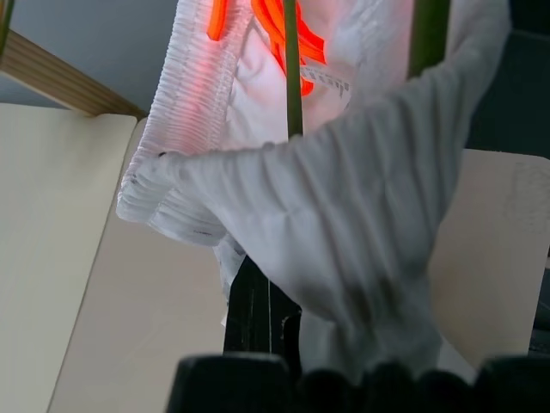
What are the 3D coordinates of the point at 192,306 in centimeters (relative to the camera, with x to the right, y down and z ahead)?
(-7.7, 9.9, 33.2)

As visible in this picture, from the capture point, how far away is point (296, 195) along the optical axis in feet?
0.221

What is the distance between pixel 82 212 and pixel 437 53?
457mm

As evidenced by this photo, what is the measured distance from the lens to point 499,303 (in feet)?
0.764

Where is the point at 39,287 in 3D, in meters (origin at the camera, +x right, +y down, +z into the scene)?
(-0.300, 0.107, 0.433)

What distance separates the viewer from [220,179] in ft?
0.235

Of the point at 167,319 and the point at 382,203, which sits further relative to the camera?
the point at 167,319

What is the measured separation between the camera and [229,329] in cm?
7.0

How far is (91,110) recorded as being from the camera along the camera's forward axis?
0.464 meters

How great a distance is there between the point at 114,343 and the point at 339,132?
38.4 centimetres

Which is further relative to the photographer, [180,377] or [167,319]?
[167,319]

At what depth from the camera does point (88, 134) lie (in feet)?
1.531

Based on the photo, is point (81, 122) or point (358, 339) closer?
point (358, 339)

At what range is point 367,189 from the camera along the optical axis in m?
0.067

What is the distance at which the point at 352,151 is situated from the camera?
2.56 inches

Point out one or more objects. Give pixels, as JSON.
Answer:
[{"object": "thin dark wire", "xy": [292, 68]}, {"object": "gathered waistband", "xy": [193, 82]}]

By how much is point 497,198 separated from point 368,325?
23.4 cm

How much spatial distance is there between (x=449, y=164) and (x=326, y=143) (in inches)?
1.10
